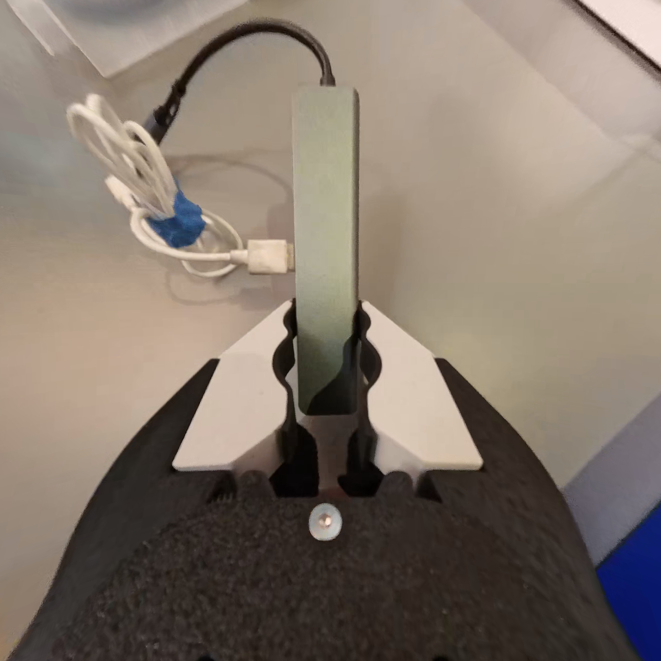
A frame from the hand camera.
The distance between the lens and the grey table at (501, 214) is 17.7 cm.
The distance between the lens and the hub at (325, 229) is 11.7 cm.
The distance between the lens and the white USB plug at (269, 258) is 12.5 cm.
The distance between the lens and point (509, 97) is 19.4 cm.
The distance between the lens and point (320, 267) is 11.9 cm.
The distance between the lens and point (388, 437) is 6.8 cm.
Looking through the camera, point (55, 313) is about 17.6 cm away.
